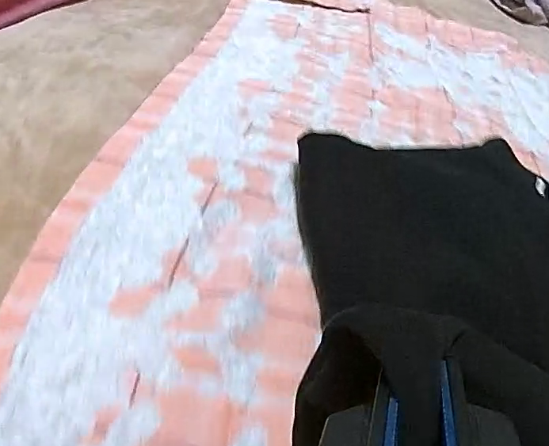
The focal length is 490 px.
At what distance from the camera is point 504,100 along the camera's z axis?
46.1 centimetres

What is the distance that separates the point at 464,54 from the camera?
1.748 feet

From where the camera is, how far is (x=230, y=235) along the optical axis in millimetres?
256

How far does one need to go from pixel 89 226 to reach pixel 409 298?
16.5 centimetres

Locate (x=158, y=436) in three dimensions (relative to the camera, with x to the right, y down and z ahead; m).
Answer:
(-0.050, 0.080, 0.174)

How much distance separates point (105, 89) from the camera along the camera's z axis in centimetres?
32.7

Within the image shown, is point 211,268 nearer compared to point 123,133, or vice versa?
point 211,268

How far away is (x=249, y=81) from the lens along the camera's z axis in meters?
0.36

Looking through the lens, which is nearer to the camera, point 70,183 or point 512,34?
point 70,183

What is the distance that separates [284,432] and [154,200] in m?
0.14

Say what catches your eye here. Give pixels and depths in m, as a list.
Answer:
- black T-shirt (497, 243): 0.253 m
- peach-and-white fleece blanket (181, 243): 0.245 m

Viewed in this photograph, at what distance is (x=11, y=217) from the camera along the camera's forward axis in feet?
0.78

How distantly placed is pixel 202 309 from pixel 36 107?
198 millimetres

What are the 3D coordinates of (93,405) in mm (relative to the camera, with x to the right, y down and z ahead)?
(-76, 69, 177)

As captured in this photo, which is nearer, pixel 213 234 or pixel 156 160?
pixel 213 234

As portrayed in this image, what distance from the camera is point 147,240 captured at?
0.24 meters

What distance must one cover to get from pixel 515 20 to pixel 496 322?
2.510 ft

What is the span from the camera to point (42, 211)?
24.4cm
